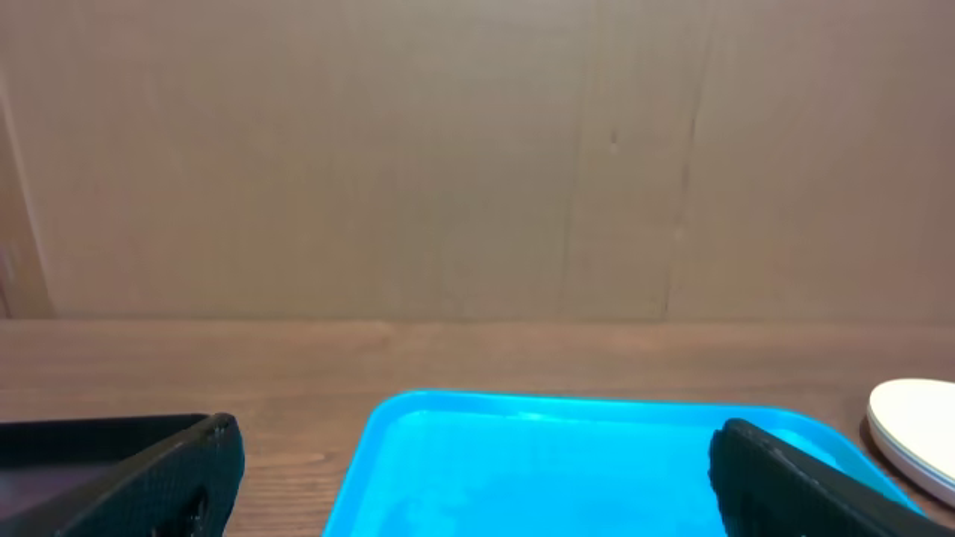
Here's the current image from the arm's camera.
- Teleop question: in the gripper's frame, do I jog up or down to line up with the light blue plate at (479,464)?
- down
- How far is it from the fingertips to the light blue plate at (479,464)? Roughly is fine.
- around 321 mm
